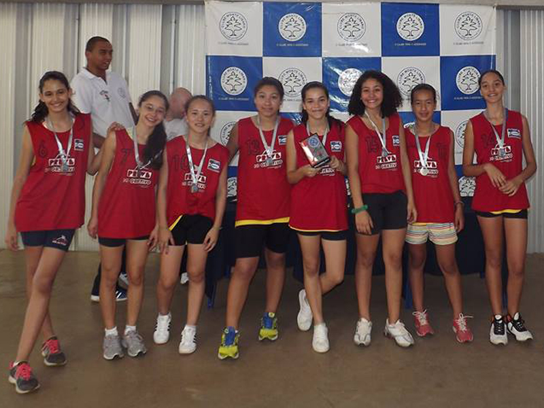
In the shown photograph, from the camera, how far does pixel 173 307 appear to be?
3105 millimetres

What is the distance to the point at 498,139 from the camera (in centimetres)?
247

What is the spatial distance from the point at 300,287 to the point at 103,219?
1795mm

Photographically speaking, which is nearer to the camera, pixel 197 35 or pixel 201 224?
pixel 201 224

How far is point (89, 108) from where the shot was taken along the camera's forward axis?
3.29 metres

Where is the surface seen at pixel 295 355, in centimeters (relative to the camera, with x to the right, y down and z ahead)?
(11, 72, 235)

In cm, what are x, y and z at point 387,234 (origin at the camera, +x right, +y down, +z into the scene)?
(56, 15, 239)

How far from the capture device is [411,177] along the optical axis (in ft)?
7.95

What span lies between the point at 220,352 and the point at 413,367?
0.87 meters

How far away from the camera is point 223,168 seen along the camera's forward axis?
2.37 metres

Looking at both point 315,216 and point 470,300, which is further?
point 470,300

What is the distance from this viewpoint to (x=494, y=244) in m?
2.47

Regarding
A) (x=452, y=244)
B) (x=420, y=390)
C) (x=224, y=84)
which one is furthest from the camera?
(x=224, y=84)

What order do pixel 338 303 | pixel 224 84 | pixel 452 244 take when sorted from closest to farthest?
1. pixel 452 244
2. pixel 338 303
3. pixel 224 84

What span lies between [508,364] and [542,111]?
325cm

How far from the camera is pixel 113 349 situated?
2273 mm

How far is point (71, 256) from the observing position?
462 cm

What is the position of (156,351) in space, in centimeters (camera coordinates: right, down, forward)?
(-55, 70, 238)

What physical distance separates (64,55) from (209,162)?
3.20 metres

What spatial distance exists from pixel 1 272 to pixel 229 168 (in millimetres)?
1990

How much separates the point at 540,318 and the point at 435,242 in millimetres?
943

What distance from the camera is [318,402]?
1.88 meters
